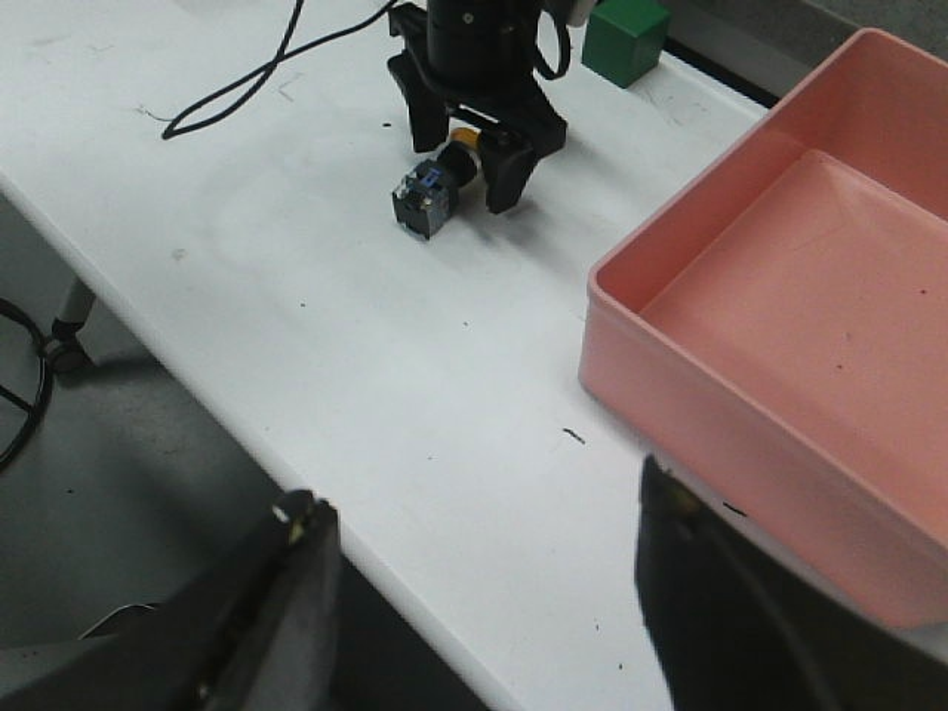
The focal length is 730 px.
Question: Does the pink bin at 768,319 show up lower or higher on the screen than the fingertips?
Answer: higher

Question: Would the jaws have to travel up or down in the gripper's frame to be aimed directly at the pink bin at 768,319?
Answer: down

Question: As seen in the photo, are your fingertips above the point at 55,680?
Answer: yes

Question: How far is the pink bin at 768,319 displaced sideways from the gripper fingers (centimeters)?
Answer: right: 19.0 cm

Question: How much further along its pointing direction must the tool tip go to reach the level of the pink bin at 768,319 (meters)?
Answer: roughly 0.359 m

